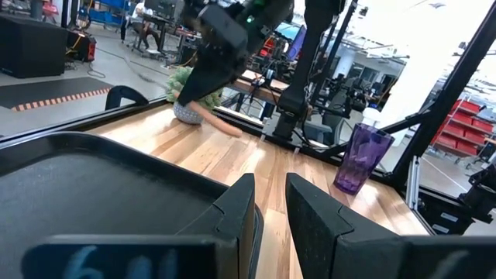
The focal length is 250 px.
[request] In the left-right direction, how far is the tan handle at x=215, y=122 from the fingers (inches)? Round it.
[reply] 2in left to line up with the tan handle at x=215, y=122.
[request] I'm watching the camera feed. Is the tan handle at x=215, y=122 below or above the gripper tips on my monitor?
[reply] The tan handle at x=215, y=122 appears above the gripper tips in the image.
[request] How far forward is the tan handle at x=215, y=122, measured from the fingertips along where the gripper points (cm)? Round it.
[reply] 23cm forward.
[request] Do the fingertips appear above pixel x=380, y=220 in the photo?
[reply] Yes.
